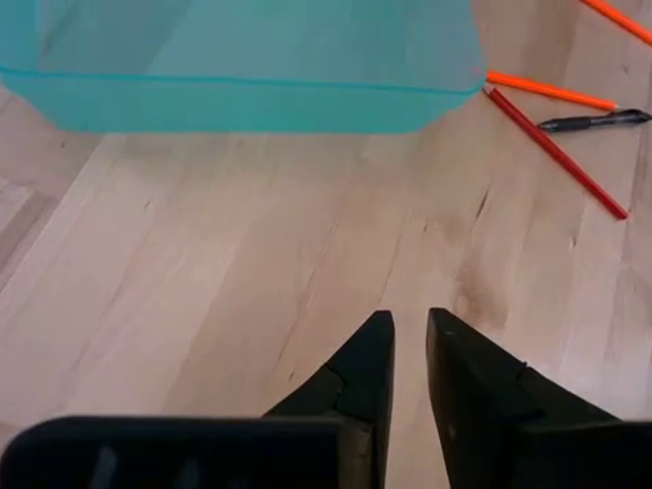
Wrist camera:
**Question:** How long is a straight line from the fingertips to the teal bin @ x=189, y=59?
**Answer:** 25.0 centimeters from the fingertips.

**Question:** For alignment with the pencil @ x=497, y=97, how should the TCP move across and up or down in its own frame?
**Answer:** The gripper should go 9.7 centimeters right and 5.0 centimeters up.

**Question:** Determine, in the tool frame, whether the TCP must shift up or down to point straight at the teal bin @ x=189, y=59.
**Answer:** You'd move up.

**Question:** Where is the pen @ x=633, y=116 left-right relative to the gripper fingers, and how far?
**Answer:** My estimate is 24.1 centimeters right.

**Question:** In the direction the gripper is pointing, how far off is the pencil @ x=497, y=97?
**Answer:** Roughly 28.0 centimeters.

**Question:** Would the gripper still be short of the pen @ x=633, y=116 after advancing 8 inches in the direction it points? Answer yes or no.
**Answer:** Yes.

